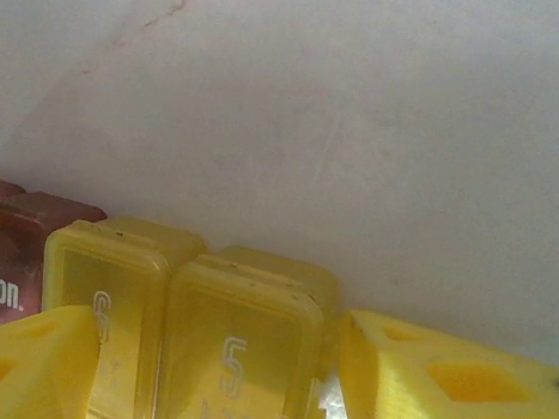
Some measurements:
<question>How far must the arm move sideways so the gripper is aligned with the yellow container at [238, 365]? Use centimetres.</question>
<answer>right: 0.3cm</answer>
<question>I'd like the distance from the camera to the yellow container at [238, 365]. Use centimetres.</question>
<answer>approximately 8.2cm</answer>
